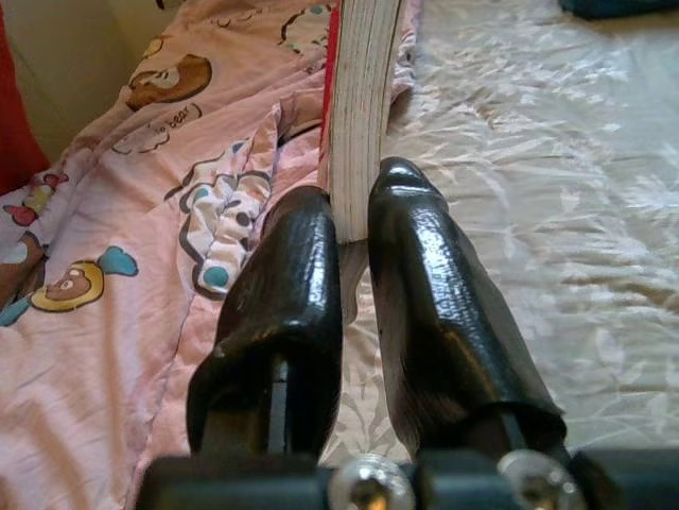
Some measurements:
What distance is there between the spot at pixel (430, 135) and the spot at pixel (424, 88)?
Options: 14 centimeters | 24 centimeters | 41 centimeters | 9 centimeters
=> 14 centimeters
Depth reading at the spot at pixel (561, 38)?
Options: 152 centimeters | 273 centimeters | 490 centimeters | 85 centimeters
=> 85 centimeters
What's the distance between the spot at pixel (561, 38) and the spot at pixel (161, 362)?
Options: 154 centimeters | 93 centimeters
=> 93 centimeters
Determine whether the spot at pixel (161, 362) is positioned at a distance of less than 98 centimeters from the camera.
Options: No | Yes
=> Yes
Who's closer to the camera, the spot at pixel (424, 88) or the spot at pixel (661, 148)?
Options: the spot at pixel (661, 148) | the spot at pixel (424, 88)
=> the spot at pixel (661, 148)
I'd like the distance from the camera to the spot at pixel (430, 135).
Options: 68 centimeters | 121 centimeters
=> 68 centimeters
